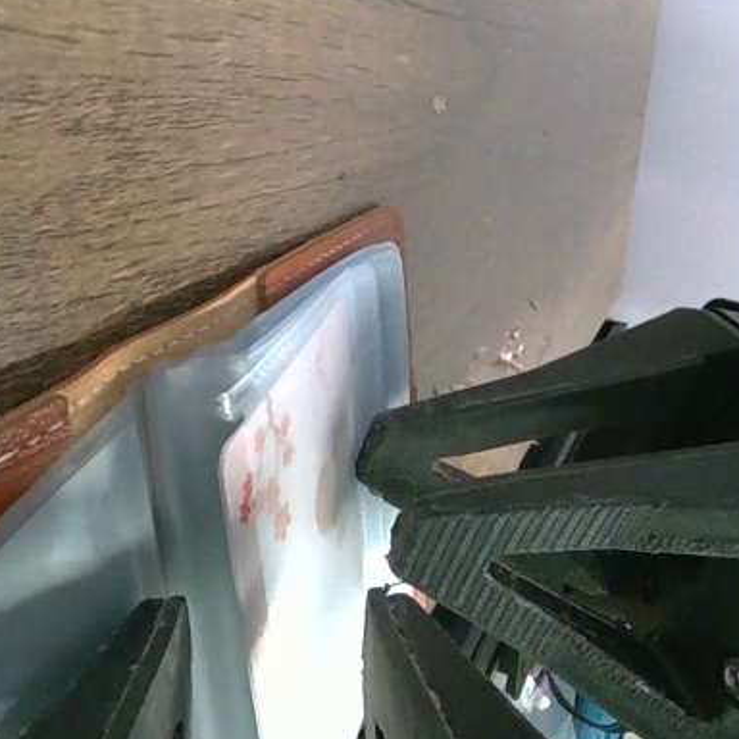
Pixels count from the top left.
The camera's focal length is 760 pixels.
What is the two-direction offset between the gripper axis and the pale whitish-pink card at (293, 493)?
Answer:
Right: 0.2 centimetres, up: 0.5 centimetres
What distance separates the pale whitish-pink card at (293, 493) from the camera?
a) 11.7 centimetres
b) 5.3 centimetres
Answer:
a
